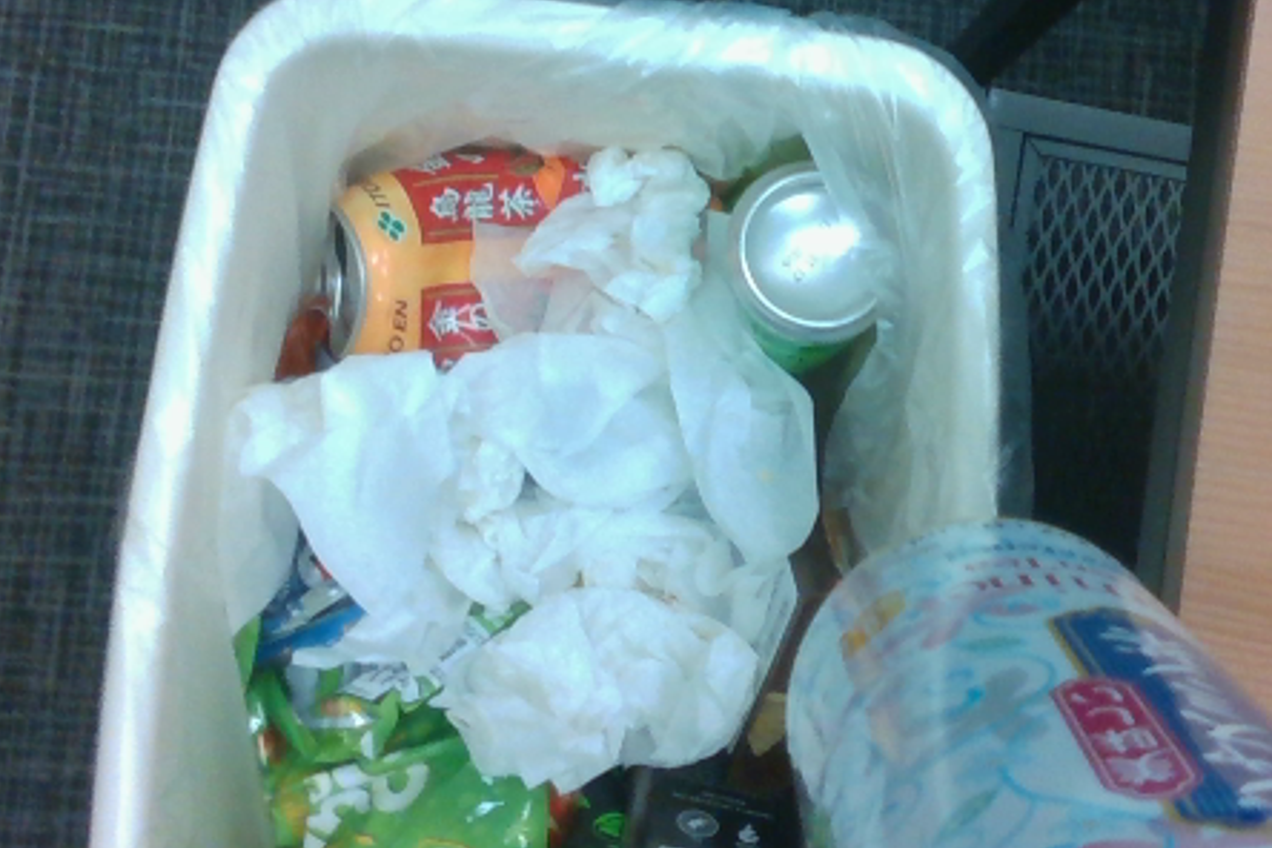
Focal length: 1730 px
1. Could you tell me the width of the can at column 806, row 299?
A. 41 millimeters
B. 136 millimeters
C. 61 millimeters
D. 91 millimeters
A.
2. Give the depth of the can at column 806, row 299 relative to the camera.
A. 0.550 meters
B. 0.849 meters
A.
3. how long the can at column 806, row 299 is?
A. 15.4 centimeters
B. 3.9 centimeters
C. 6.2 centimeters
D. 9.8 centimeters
C.
